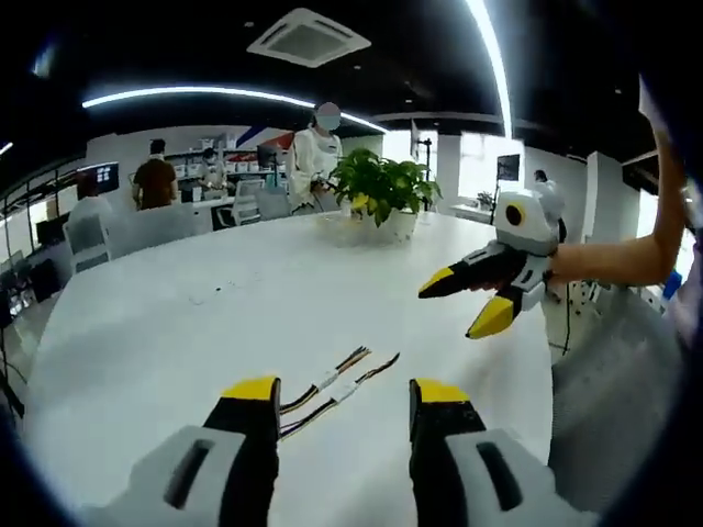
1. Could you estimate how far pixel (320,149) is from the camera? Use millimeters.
1413 millimeters
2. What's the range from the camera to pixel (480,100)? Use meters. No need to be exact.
2.78 meters
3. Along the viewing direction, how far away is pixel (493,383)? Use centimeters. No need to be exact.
23 centimeters
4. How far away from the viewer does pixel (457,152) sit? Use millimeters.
4337 millimeters
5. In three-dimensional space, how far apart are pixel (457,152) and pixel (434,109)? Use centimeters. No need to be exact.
114 centimeters
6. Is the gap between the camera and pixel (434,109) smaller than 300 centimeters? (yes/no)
no
